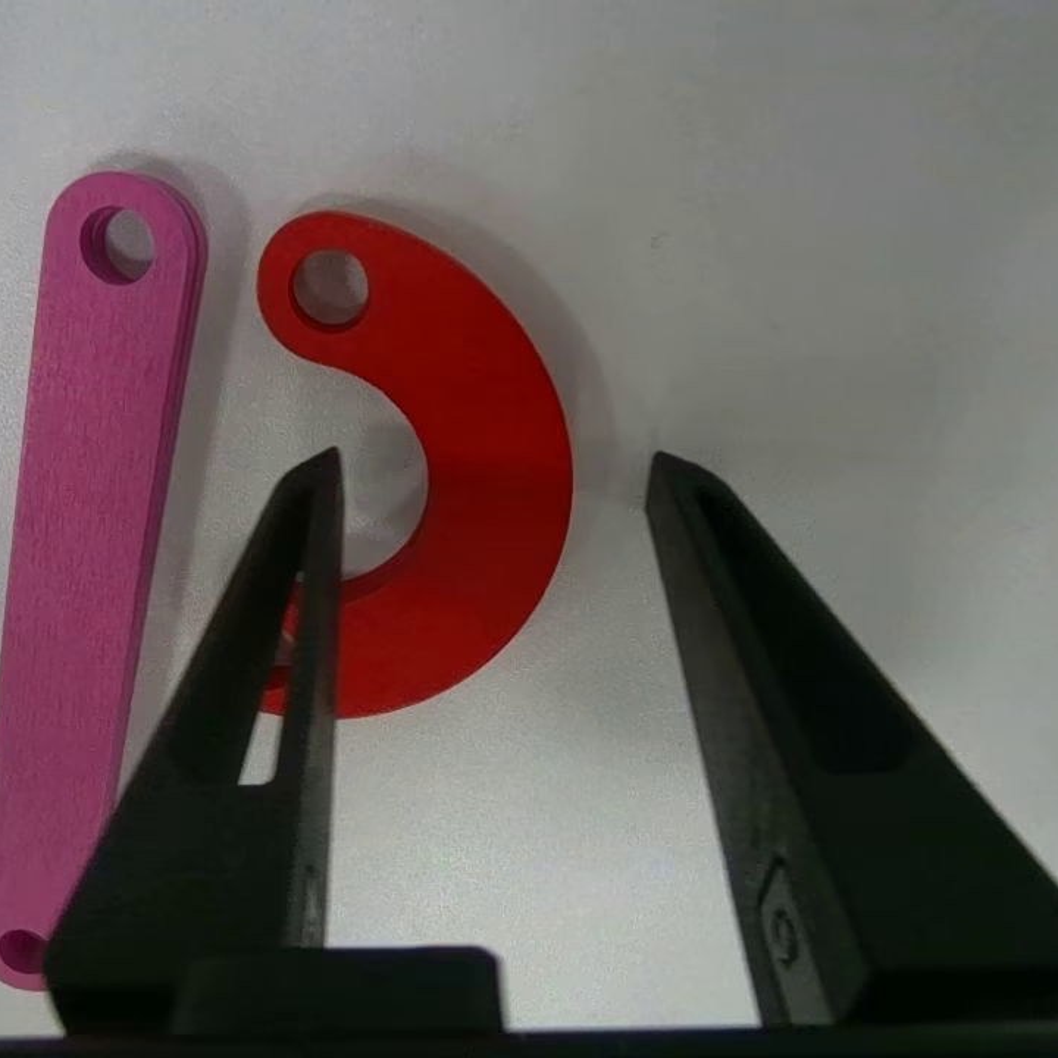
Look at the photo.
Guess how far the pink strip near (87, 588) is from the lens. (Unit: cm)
Close to 13.0 centimeters.
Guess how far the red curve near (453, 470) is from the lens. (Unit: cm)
Close to 12.3 centimeters.
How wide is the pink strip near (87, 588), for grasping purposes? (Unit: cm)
2.0 centimeters wide.
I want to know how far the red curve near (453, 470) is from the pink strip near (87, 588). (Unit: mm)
That's roughly 53 millimeters.
